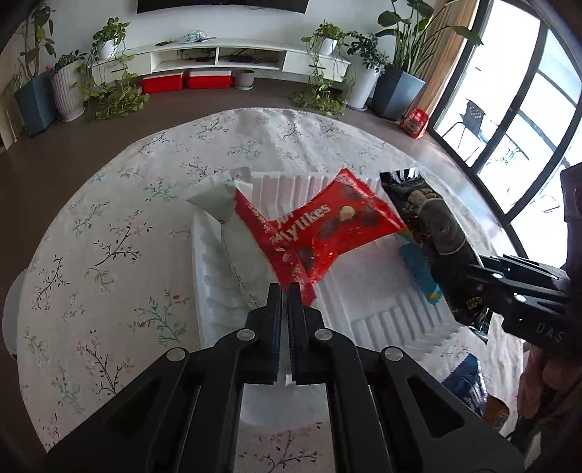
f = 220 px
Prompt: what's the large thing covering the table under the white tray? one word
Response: Tablecloth

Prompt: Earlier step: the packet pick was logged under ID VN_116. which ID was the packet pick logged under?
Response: VN_116

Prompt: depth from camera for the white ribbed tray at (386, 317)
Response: ~18.5 cm.

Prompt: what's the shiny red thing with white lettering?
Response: It's a snack packet.

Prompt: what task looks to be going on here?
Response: Snack packets are being moved into or out of a white tray on the table with grippers.

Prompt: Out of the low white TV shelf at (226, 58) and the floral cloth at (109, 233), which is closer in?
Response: The floral cloth.

